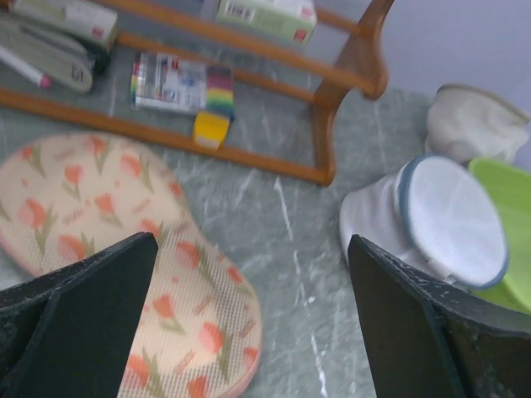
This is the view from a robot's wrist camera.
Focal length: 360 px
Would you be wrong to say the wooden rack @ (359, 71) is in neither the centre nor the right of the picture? Yes
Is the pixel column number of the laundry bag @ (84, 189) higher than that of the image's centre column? No
